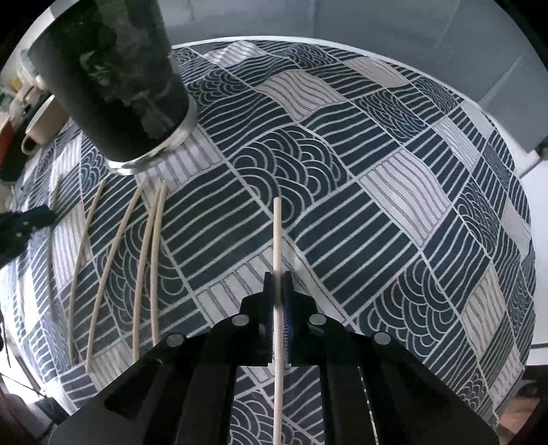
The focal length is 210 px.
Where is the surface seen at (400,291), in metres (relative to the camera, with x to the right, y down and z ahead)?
(0.090, 0.045, 0.125)

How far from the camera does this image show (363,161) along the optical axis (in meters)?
0.160

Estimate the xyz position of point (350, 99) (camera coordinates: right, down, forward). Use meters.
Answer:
(0.083, -0.138, 0.187)

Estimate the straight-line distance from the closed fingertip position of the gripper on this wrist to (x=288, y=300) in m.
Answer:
0.033

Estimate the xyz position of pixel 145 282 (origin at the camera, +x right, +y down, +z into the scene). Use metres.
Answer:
(-0.095, 0.040, 0.132)

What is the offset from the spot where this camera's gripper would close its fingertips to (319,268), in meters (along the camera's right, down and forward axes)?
(0.029, -0.010, 0.004)

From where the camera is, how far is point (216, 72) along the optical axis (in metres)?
0.208

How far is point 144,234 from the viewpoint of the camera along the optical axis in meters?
0.140

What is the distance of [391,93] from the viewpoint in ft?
0.637

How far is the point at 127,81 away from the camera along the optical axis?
9.0 centimetres

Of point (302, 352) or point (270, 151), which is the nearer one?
point (302, 352)

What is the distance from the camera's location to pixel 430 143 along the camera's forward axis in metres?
0.169

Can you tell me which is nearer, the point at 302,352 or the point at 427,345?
the point at 302,352

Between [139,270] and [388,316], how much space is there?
18.0 centimetres

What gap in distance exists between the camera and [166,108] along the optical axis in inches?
5.38

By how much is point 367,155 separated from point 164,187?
0.173 m

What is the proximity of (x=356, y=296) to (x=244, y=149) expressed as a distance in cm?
14.0

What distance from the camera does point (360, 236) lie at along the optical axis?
0.139 metres

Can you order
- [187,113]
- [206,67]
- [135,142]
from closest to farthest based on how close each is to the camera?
[135,142], [187,113], [206,67]

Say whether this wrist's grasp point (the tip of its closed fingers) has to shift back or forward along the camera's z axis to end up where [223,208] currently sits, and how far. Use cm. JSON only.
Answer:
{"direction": "forward", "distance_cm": 1.9}

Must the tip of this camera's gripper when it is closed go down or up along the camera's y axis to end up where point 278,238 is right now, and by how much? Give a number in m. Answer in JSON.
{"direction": "up", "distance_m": 0.029}

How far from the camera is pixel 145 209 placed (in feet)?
0.495

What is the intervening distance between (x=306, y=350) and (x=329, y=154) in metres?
0.145

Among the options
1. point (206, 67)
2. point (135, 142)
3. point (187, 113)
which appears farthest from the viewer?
point (206, 67)

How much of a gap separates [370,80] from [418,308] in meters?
0.265

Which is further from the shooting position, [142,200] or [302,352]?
[142,200]

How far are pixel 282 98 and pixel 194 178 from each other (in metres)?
0.121
